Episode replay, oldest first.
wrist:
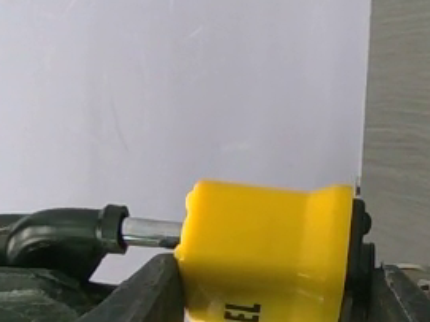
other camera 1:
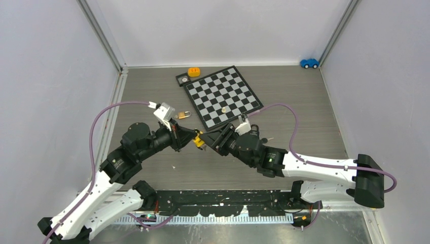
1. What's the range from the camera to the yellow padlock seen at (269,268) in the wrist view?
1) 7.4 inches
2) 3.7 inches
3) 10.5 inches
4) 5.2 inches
4
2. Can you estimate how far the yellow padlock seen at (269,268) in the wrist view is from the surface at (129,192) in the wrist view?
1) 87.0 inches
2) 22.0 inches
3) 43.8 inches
2
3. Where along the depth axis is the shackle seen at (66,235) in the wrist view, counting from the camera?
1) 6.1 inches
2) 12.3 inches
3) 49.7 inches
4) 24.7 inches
1
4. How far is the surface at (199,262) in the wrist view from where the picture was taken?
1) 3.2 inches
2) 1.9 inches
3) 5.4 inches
3
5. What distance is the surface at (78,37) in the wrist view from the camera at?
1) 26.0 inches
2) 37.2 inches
1
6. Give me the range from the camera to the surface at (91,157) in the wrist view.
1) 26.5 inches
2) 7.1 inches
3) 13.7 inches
1
